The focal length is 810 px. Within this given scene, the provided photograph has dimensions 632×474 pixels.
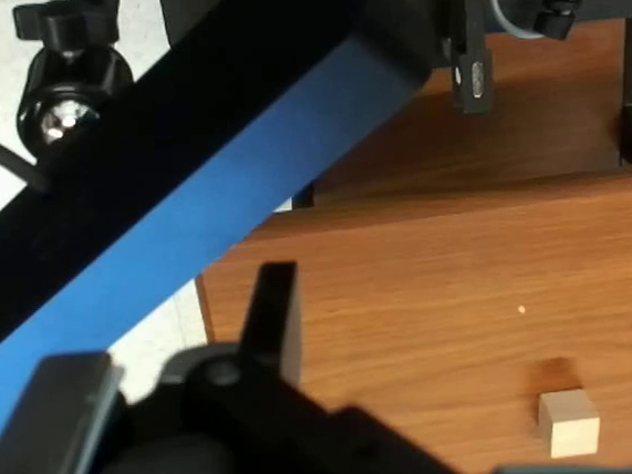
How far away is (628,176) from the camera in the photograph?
0.470 m

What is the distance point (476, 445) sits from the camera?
0.557m

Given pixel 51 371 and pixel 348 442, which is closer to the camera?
pixel 348 442

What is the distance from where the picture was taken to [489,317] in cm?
50.6

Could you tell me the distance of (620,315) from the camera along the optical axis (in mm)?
508

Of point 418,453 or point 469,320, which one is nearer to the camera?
point 418,453

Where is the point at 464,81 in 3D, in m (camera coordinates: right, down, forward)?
(0.078, -0.082, 0.419)

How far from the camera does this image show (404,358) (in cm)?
51.9

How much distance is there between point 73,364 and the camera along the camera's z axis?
116 millimetres

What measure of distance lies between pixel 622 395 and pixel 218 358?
48.6 centimetres

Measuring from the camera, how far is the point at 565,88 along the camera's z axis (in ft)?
2.574

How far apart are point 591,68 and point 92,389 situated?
753 mm

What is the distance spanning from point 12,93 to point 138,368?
0.509 meters

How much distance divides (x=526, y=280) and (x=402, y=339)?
86 millimetres

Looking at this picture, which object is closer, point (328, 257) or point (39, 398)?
point (39, 398)

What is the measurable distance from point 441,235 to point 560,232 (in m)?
0.073

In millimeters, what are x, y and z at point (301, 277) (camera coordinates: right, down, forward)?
(-8, 24, 487)

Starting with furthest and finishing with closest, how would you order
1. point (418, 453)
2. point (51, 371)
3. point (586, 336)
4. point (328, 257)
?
point (586, 336)
point (328, 257)
point (51, 371)
point (418, 453)

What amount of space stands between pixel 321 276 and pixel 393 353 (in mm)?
74

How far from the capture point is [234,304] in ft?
1.618

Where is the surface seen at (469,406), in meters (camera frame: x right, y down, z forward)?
(0.103, 0.113, 0.540)

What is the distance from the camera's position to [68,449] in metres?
0.100

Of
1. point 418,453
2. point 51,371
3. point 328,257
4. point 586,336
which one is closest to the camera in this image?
point 418,453
